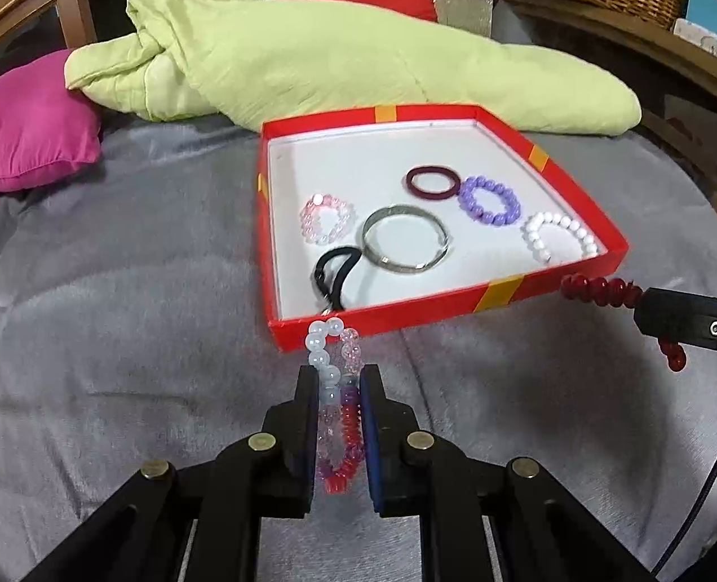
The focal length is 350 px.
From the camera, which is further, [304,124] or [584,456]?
[304,124]

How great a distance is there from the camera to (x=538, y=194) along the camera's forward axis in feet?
0.942

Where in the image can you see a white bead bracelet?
(557, 236)

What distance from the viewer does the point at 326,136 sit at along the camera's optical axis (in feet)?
1.180

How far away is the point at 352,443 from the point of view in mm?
113

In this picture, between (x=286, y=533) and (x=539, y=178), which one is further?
(x=539, y=178)

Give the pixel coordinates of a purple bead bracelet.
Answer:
(490, 199)

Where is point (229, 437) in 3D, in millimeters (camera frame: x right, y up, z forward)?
(-65, -76, 158)

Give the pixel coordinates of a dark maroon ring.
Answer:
(433, 181)

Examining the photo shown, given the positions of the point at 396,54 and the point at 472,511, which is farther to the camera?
the point at 396,54

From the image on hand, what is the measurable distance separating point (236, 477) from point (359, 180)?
0.275m

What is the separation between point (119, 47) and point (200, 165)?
0.731 feet

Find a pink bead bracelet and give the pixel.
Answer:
(326,219)

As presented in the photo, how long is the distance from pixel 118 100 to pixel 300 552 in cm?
49.7

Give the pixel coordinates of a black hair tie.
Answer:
(337, 271)

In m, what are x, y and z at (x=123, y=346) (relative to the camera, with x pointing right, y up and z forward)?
(-0.158, -0.038, 0.193)

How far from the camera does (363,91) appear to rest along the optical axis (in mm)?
358

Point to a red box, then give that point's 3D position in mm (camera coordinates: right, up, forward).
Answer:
[447, 314], at (53, -14, 203)

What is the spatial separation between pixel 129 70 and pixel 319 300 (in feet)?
1.288

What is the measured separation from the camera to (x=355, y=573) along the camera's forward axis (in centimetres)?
11.7

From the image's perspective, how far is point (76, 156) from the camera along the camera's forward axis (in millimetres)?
304

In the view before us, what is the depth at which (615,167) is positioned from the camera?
361 mm

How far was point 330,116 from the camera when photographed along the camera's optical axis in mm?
351
